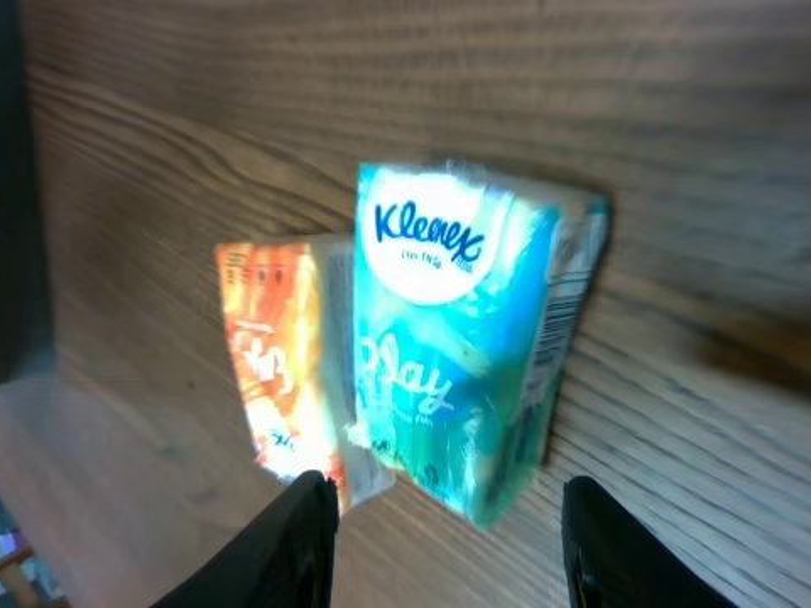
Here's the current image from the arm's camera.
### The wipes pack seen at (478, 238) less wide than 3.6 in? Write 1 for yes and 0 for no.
1

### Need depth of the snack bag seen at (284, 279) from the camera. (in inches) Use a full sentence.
Along the camera's viewing axis, the snack bag seen at (284, 279) is 5.6 in out.

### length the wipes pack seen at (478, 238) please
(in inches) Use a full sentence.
The actual length of the wipes pack seen at (478, 238) is close to 2.8 in.

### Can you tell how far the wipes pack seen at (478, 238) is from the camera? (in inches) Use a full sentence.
The wipes pack seen at (478, 238) is at a depth of 4.2 in.

